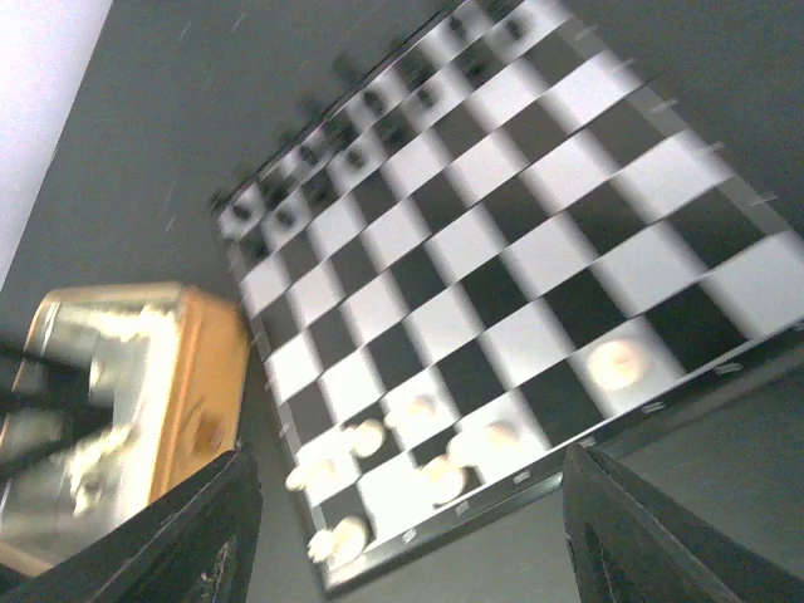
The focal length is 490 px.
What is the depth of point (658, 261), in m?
0.215
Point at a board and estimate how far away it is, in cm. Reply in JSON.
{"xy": [506, 214], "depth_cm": 25.7}
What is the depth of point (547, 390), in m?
0.224
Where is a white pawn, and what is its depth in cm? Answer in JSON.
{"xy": [618, 363], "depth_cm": 21.0}
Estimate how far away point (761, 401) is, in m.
0.197
